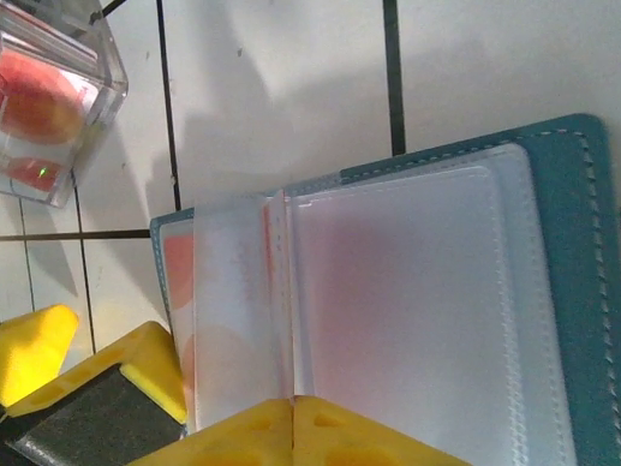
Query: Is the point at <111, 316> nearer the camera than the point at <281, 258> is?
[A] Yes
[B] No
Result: B
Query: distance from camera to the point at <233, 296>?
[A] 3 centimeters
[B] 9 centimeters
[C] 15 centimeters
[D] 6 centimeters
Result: C
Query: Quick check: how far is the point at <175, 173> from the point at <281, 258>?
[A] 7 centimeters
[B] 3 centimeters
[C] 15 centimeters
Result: A
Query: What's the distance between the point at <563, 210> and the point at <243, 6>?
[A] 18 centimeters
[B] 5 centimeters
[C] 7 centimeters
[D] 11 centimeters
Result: D
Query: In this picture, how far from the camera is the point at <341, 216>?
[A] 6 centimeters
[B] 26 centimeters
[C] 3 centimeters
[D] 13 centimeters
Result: D
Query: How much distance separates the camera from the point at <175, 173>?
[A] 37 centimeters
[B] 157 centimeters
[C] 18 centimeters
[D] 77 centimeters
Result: C
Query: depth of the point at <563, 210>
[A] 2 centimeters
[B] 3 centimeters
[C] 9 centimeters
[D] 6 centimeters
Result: C
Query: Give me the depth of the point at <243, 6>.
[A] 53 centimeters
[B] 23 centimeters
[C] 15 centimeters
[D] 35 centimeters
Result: C
